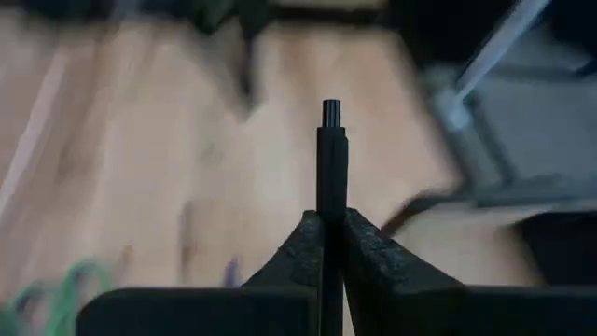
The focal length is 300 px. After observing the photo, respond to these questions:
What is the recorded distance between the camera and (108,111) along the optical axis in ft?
1.288

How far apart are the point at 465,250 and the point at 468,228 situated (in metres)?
0.019

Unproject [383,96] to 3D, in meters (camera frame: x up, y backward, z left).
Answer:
(0.120, -0.495, -0.139)

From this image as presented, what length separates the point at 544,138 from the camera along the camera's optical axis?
158.5cm

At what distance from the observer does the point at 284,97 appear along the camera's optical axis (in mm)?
458

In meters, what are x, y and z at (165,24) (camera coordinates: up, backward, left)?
(0.246, -0.507, 0.228)

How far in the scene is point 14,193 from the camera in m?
0.316

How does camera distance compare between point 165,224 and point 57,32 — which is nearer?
point 165,224

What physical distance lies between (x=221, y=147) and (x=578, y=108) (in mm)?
2286

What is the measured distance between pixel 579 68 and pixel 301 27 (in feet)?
7.895

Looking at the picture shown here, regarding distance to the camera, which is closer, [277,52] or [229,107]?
[229,107]

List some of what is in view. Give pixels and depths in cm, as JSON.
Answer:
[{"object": "dark pen", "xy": [332, 160], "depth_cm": 9.9}]

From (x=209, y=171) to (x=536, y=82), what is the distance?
2262 mm

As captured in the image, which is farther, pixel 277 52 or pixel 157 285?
pixel 277 52

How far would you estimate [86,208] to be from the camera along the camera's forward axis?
1.048ft

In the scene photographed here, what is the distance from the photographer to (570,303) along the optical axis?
0.111 feet

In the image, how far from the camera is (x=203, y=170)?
368 millimetres

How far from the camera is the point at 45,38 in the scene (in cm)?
44.7
